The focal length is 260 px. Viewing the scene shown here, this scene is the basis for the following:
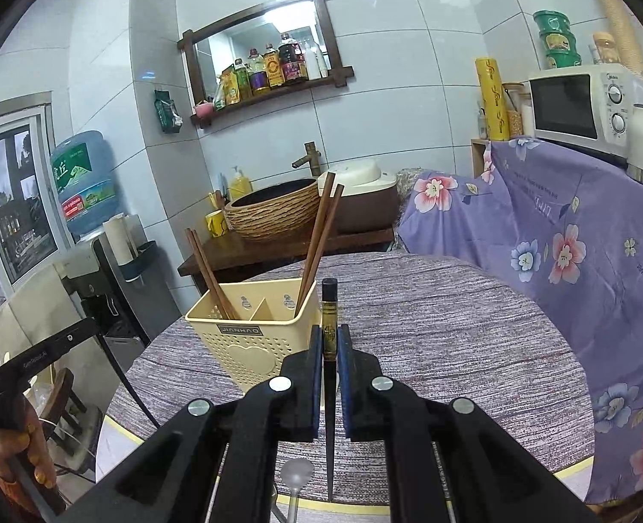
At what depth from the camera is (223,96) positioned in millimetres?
936

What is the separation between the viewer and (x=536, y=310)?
0.309 meters

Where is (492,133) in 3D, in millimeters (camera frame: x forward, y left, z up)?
(798, -677, 517)

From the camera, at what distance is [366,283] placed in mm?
513

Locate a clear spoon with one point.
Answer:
(296,473)

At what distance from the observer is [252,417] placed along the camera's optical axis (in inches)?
2.53

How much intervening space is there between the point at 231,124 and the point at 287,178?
390 millimetres

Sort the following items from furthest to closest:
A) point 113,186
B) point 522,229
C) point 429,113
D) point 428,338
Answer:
point 429,113, point 113,186, point 522,229, point 428,338

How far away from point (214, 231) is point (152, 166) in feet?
1.382

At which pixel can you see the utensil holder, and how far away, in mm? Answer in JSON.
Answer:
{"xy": [251, 336], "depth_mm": 240}

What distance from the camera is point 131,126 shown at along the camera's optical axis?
716mm

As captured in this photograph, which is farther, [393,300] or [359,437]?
[393,300]

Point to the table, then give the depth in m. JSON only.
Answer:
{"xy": [457, 332], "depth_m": 0.339}

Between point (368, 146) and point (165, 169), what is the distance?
86.7 centimetres

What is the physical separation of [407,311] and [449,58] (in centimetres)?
117.0

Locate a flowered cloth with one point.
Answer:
(564, 255)

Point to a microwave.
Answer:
(586, 104)

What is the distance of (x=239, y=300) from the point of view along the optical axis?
31.3 cm

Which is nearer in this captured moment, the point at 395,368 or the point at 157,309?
the point at 395,368

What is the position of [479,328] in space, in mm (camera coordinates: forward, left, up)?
(329, -232, -99)

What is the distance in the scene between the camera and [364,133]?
105.3 cm

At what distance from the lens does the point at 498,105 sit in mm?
714
